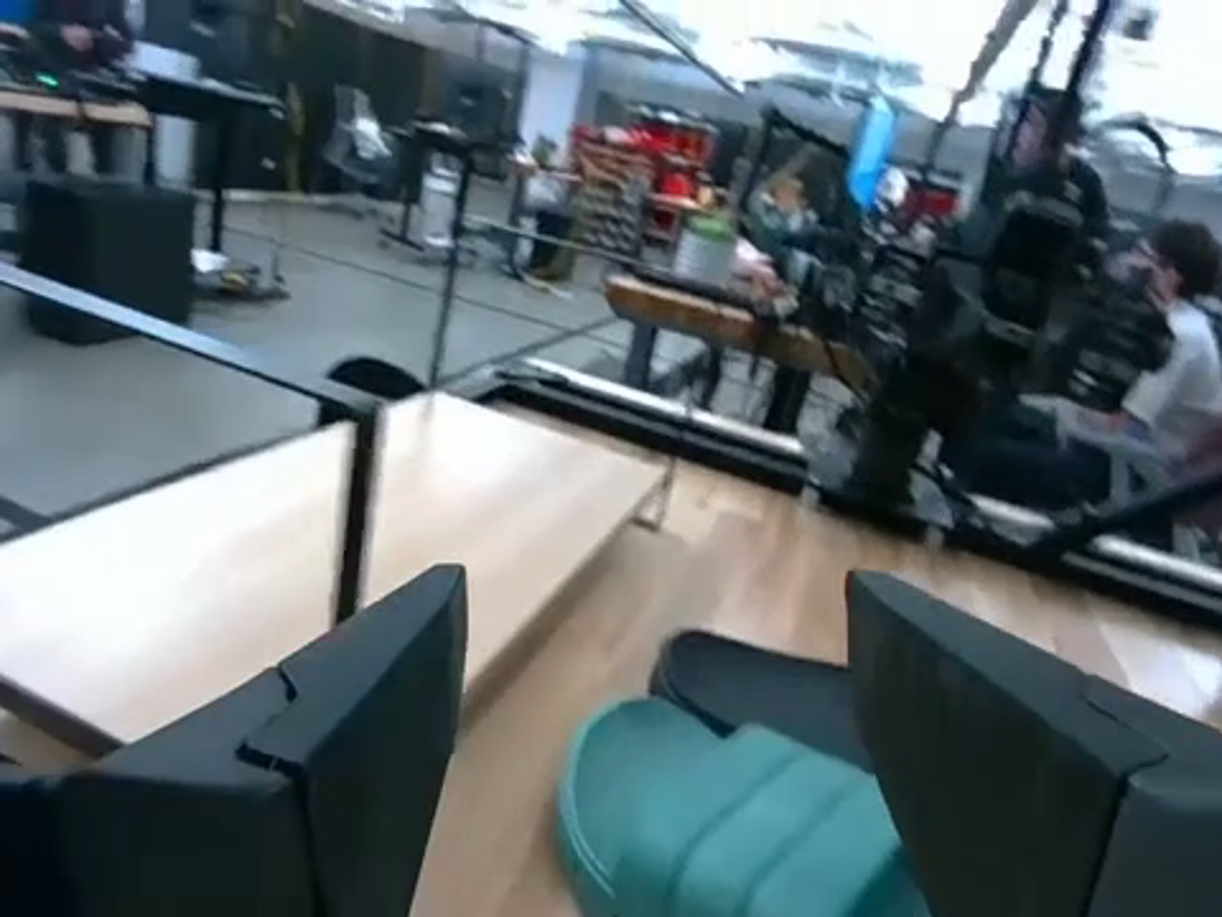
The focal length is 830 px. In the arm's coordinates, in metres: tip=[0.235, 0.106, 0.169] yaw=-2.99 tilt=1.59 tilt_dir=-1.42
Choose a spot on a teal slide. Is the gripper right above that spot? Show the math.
Teal slide: at (731, 803)
Going straight down, the gripper lands: below the picture
Gap right in the picture: about 0.067 m
Gap up in the picture: about 0.130 m
Picture right, in the arm's axes = (cos(yaw), sin(yaw)) = (cos(-2.99), sin(-2.99)) = (-0.989, -0.151)
Picture up, in the arm's axes = (-sin(yaw), cos(yaw)) = (0.151, -0.989)
Move = gap right * picture right + gap up * picture up = 0.067 * (-0.989, -0.151) + 0.130 * (0.151, -0.989) = (-0.047, -0.139) m
Target = tip + move = (0.235, 0.106) + (-0.047, -0.139) = (0.188, -0.033) m
Length of the move = sqrt((-0.047)^2 + (-0.139)^2) = 0.147 m
Lined up (within 0.02 m)? 0.147 >= 0.02, so no
